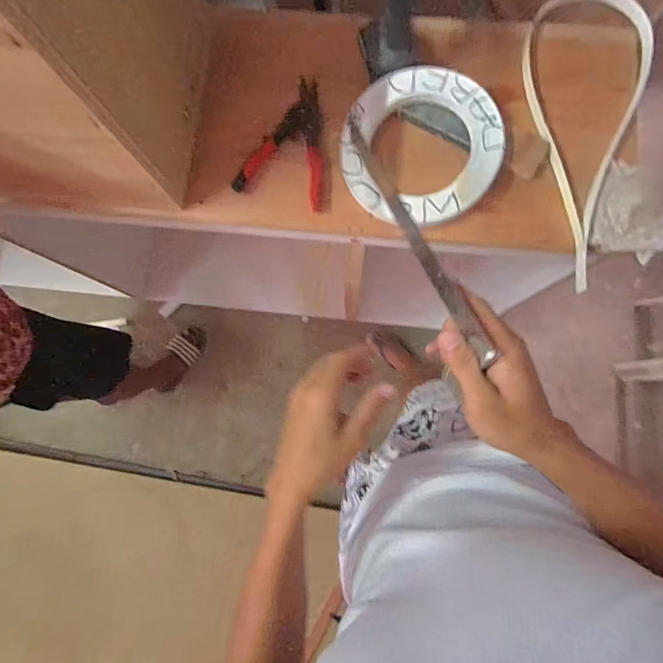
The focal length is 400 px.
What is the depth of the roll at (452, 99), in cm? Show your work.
Opposite edges: (339, 146), (506, 146)
Actual size parallel to the image plane ~ 26.2 cm
Size in the image = 506 - 339 = 167 px
Depth = focal length * actual size / size in the image = 400 * 26.2 / 167 = 62.8 cm
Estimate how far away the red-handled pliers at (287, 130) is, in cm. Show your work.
Opposite edges: (312, 78), (313, 212)
Actual size parallel to the image plane ~ 21.8 cm
Size in the image = sqrt((313 - 312)**2 + (212 - 78)**2) = 134 px
Depth = focal length * actual size / size in the image = 400 * 21.8 / 134 = 65.1 cm
